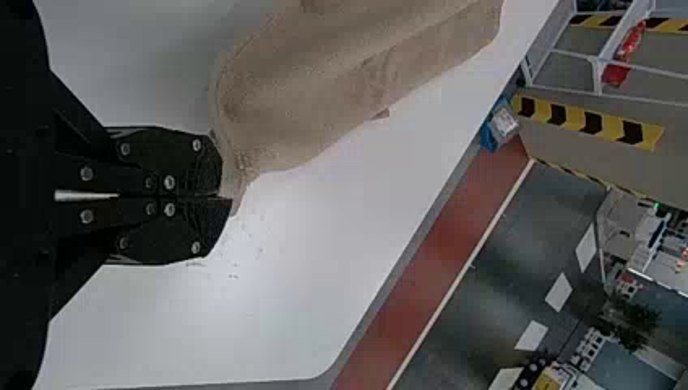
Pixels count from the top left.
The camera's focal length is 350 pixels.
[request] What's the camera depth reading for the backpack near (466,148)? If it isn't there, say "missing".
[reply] missing
[request] Where in the image do you see the towel, and how far from the camera (in m)? If it isn't there, say "missing".
[reply] (301,104), 0.32 m
